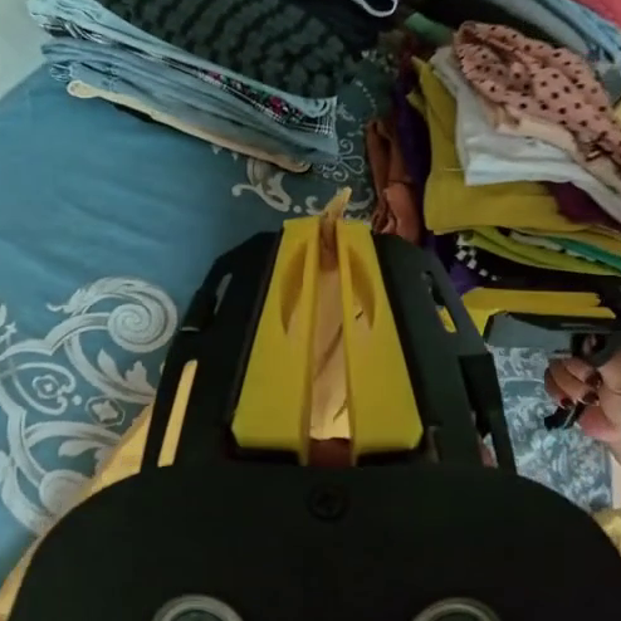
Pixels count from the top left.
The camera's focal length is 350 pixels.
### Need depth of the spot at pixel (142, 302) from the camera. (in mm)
316 millimeters.

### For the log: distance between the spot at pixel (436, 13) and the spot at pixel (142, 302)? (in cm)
65.2 centimeters.

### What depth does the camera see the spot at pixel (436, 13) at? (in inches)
17.6 inches.

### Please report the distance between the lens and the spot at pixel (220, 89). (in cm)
32.5 centimeters.

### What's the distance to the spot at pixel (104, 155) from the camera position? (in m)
0.356 meters.

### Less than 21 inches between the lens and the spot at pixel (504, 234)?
Yes.

